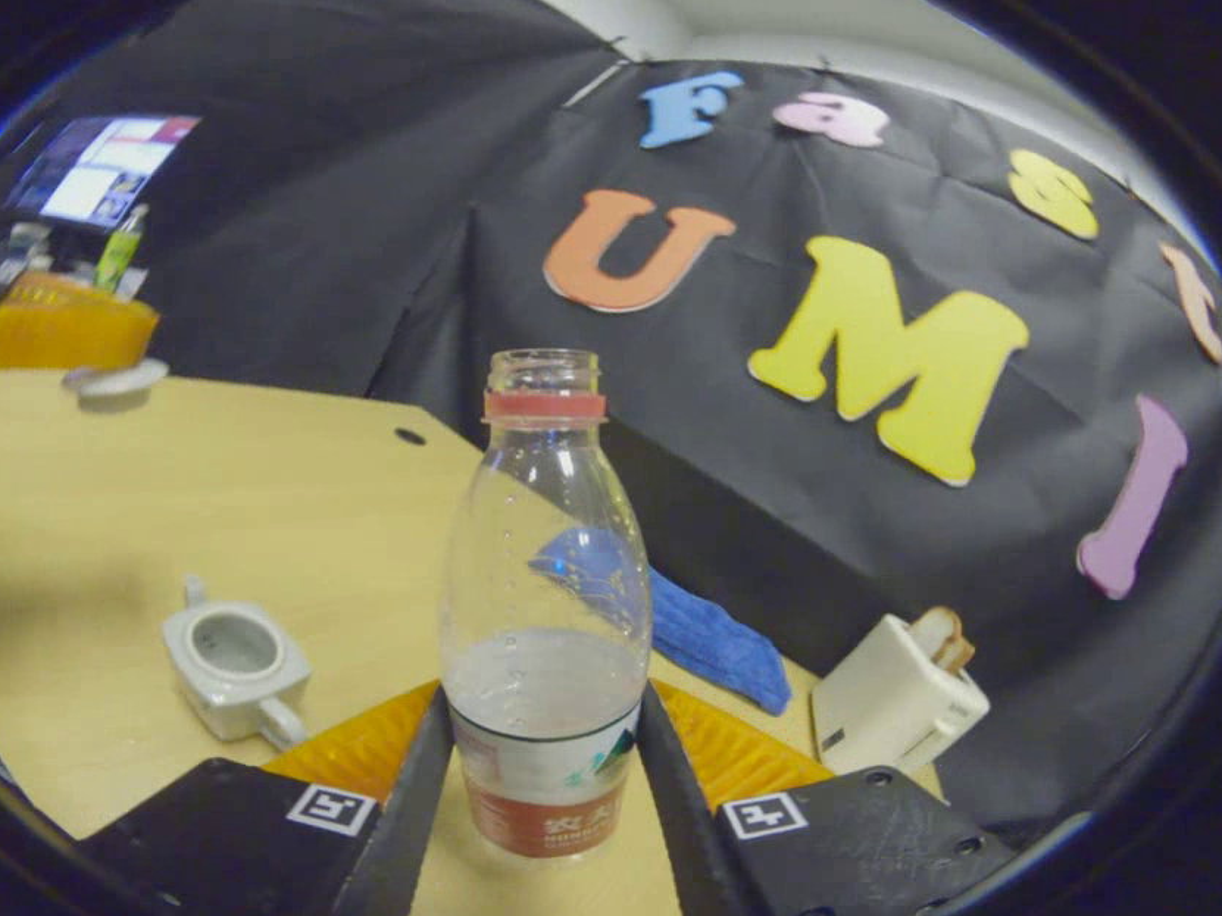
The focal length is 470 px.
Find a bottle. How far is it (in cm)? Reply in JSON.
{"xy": [543, 603], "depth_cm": 10.7}
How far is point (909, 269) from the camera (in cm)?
50.3
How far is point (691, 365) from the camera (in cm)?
70.2
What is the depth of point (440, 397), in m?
1.03
